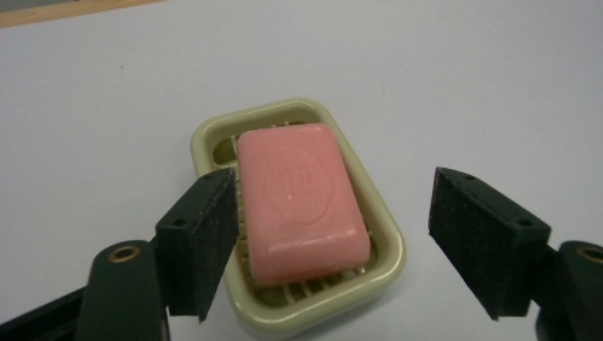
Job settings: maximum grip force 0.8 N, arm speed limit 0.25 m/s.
distance camera the pink soap at (302, 202) Answer: The camera is 14.0 cm from the pink soap at (302, 202).
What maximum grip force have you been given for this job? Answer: The maximum grip force is 0.8 N.
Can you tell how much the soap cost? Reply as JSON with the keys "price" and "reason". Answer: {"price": null, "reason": "The photo doesn't show what the soap cost, so I can't tell."}
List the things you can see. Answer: I can see a bar of soap, a soap dish, a white surface and two black gripper fingers.
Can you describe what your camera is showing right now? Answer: A pink bar of soap sits in a pale yellow-green soap dish on a white surface, with black gripper fingers on either side.
